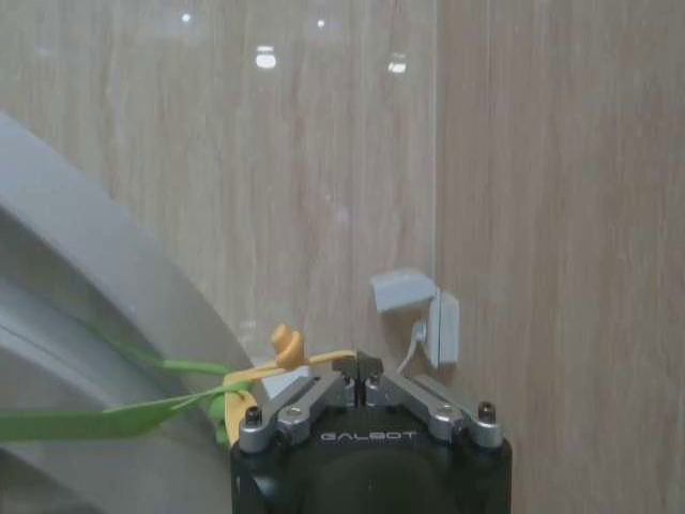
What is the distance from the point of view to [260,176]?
66.2cm

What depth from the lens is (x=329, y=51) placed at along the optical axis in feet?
2.156

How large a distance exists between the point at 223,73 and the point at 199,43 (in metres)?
0.058

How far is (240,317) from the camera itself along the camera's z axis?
67.7 centimetres

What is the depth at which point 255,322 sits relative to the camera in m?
0.679

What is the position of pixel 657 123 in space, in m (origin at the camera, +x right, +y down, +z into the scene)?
(0.243, -0.080, 0.268)

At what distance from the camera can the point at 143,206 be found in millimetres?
651

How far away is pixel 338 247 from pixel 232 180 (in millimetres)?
223

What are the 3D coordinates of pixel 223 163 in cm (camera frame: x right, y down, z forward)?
(-23.1, -13.9, 65.7)

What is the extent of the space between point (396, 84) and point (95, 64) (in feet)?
1.827

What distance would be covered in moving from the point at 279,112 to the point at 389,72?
0.713 feet

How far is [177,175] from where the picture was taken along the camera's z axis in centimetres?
65.3

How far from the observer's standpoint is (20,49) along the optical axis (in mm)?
624

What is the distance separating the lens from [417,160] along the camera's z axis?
2.226 ft
